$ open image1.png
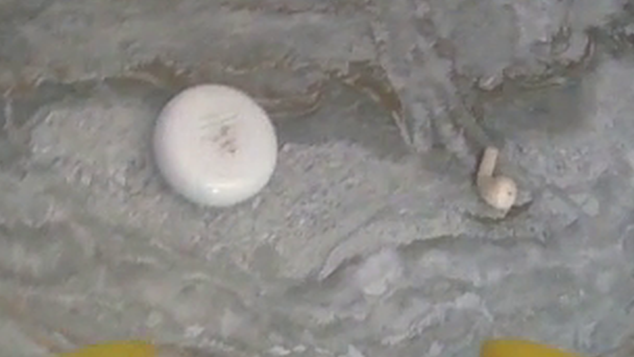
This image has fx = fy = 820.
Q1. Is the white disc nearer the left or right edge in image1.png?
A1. left

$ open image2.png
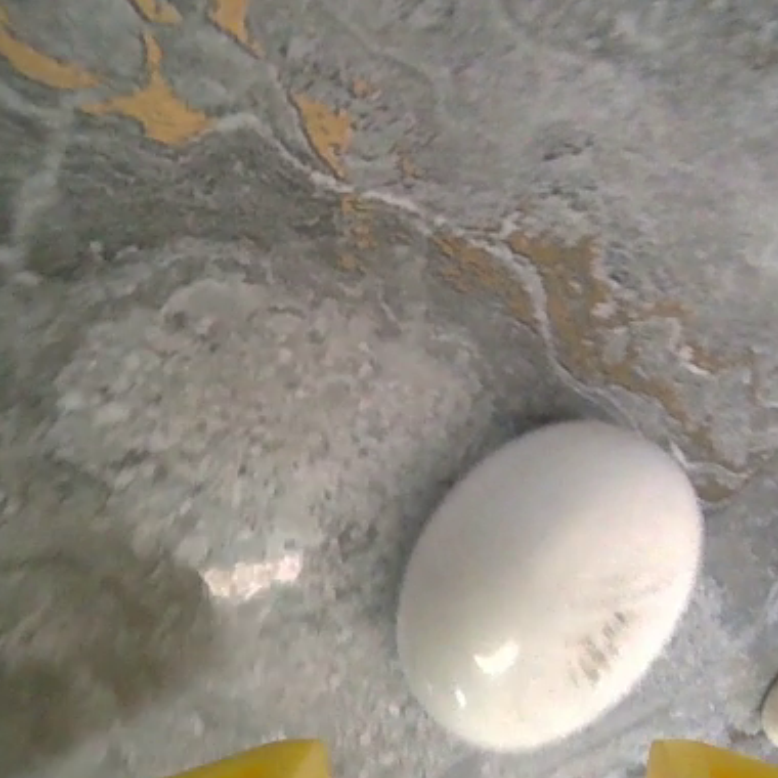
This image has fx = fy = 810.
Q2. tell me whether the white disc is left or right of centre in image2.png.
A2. right

